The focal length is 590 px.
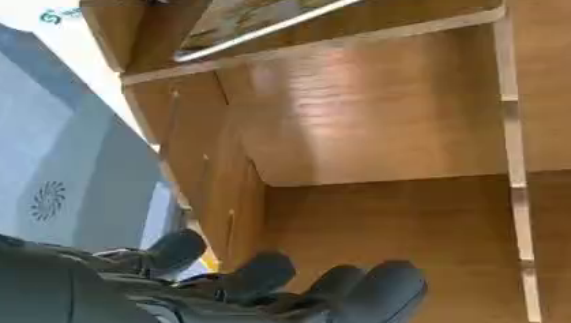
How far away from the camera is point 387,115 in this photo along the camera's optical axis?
7.93 inches

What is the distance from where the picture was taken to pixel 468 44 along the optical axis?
17.4cm

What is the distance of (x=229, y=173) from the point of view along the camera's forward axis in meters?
0.211

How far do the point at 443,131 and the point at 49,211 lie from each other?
1.112 metres

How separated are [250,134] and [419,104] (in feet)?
0.206

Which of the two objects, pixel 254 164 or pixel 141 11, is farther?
pixel 254 164

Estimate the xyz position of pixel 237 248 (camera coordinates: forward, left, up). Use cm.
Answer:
(21.4, 1.8, -3.1)

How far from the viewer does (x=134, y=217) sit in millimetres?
1271

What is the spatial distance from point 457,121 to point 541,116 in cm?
2.5

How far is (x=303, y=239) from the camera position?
0.226 metres

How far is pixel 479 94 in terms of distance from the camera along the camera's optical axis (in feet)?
0.615

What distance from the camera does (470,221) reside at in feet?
0.679

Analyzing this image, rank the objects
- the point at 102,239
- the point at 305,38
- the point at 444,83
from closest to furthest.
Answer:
the point at 305,38 < the point at 444,83 < the point at 102,239

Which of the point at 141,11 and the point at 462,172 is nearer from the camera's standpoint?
the point at 141,11

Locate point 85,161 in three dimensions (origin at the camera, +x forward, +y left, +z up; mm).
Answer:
(1197, 416, 0)

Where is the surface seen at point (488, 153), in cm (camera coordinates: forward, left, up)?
(20.6, -6.9, 0.3)

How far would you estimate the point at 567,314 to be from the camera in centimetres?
18.1

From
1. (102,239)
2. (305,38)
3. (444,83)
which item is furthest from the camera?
(102,239)

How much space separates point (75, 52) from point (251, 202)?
148 mm

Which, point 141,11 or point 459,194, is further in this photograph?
point 459,194

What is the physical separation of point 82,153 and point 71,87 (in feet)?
2.026

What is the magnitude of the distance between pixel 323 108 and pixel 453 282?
0.072m

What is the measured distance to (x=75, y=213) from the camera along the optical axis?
1138 millimetres
